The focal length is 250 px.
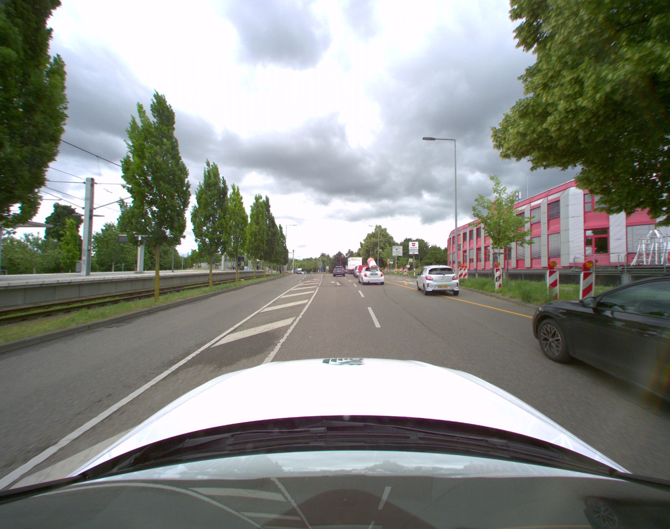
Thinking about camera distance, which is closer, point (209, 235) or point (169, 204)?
point (169, 204)

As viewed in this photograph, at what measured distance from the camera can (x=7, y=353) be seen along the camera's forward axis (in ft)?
14.7

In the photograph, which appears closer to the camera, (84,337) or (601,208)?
(84,337)

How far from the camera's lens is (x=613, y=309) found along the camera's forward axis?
299 centimetres

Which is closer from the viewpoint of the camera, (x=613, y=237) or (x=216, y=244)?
(x=216, y=244)

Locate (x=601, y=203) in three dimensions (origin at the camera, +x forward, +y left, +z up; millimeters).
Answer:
(6839, -7148, 1611)

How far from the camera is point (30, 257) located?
2466cm

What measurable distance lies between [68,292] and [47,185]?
1039cm

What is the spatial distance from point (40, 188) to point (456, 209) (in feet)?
68.9

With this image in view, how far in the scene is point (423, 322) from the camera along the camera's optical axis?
254 inches

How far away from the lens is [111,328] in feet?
20.0

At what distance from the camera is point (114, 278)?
49.2 feet

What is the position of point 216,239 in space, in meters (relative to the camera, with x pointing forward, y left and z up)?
(17.12, 8.40, 1.58)

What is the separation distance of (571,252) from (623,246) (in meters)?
2.78

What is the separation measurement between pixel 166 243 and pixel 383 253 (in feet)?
145

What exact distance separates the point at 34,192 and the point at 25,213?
2.16ft

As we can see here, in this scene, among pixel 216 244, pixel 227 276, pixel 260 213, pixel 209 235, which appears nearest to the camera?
pixel 209 235

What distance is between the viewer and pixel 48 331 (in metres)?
5.28

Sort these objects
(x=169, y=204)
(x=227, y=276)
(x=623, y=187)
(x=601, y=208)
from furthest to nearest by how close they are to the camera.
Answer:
(x=227, y=276)
(x=169, y=204)
(x=601, y=208)
(x=623, y=187)

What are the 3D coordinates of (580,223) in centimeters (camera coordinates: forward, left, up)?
(1987, -1905, 307)

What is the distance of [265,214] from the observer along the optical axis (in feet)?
107

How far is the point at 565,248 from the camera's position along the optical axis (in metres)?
20.7

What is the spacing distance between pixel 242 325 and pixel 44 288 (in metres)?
12.8
